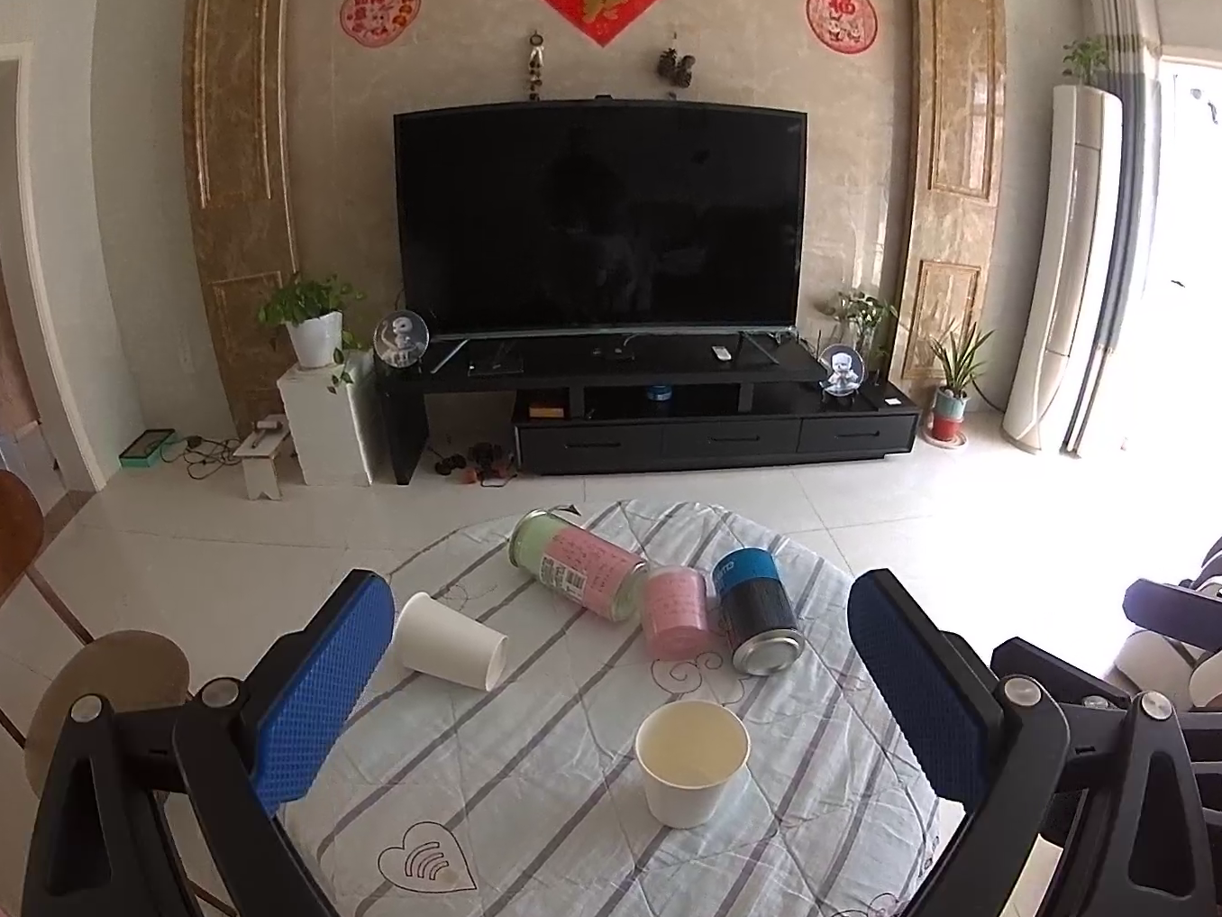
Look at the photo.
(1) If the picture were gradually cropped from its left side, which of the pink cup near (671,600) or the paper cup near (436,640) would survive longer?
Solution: the pink cup
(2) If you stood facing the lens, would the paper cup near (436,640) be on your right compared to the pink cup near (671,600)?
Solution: yes
